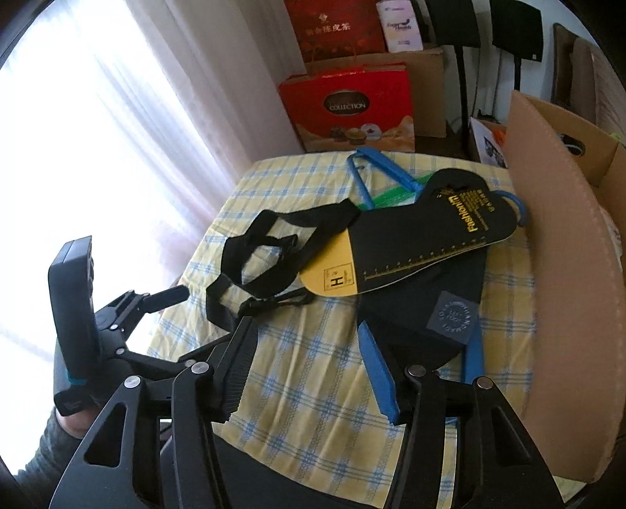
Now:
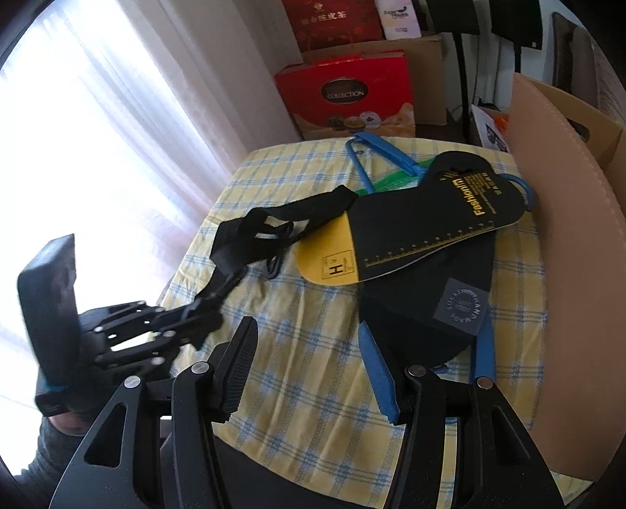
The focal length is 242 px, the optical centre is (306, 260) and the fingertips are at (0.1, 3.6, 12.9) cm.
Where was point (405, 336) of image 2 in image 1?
[400, 344]
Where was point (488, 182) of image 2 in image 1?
[483, 199]
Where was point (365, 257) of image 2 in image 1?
[364, 270]
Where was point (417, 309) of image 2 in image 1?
[411, 319]
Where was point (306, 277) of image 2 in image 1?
[308, 288]
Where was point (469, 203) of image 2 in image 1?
[463, 219]
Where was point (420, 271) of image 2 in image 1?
[415, 284]
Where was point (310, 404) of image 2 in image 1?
[310, 406]
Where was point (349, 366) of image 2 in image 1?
[347, 371]
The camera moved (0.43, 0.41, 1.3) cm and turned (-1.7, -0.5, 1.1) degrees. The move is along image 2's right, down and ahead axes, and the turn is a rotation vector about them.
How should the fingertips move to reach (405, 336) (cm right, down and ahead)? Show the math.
In image 1: (400, 344)
Lens distortion: too large to triangulate
Estimated depth ~ 14.4 cm
Right of the camera ~ 6.5 cm
Down from the camera ~ 5.0 cm
From the fingertips = (right, down, depth) - fingertips = (6.5, 5.0, 14.4) - (0.1, 3.6, 12.9) = (6.4, 1.4, 1.5) cm
Would closing now pinch that exact spot? no
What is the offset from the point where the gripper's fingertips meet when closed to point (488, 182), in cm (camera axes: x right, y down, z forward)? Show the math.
In image 1: (483, 199)
Lens distortion: too large to triangulate
Estimated depth ~ 16.6 cm
Right of the camera ~ 16.6 cm
Down from the camera ~ -7.1 cm
From the fingertips = (right, down, depth) - fingertips = (16.6, -7.1, 16.6) - (0.1, 3.6, 12.9) = (16.5, -10.7, 3.7) cm
Would closing now pinch that exact spot? no
